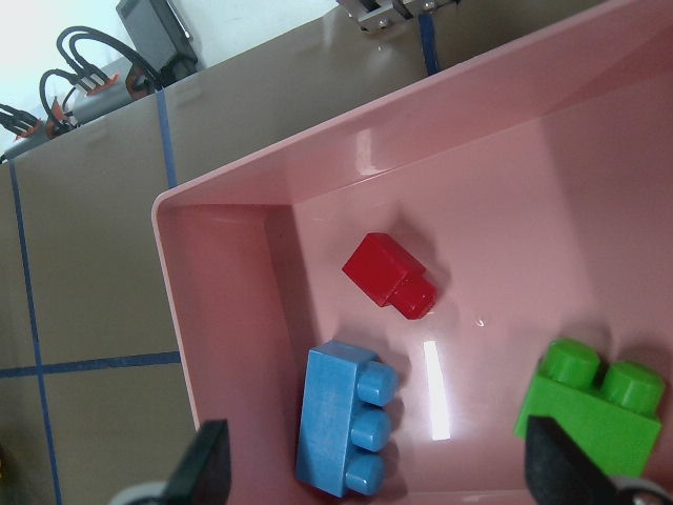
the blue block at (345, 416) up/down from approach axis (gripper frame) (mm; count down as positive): 69
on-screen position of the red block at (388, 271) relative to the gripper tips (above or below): above
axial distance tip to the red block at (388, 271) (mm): 148
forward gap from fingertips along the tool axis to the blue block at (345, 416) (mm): 158
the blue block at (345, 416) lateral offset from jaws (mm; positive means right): -8
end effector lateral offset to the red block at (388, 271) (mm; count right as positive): 19
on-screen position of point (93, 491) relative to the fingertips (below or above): below
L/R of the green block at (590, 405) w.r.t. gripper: right
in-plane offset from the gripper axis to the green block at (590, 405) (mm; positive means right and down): (120, 33)
